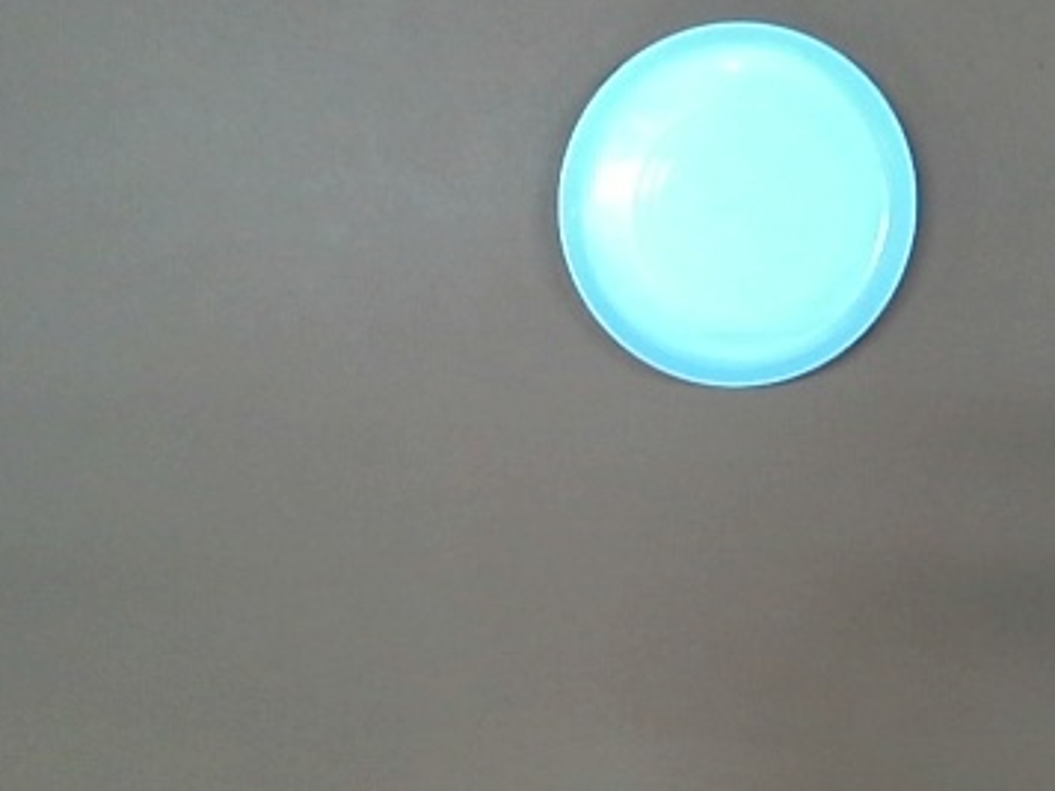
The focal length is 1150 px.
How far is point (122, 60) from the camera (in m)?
0.617
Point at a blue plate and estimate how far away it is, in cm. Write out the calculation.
Position in the image: (739, 167)
Opposite edges: (737, 25), (737, 386)
Size in pixels = 386 - 25 = 361 px
Actual size ~ 18.4 cm
Depth = focal length * actual size / size in pixels = 1150 * 18.4 / 361 = 58.6 cm
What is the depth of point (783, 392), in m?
0.622
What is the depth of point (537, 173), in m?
0.612
